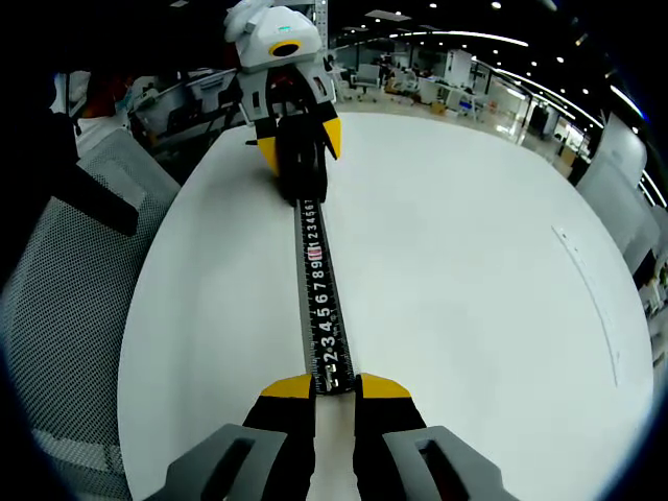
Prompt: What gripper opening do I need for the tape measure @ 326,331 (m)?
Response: 0.026 m

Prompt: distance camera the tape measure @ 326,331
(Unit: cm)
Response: 13.6 cm

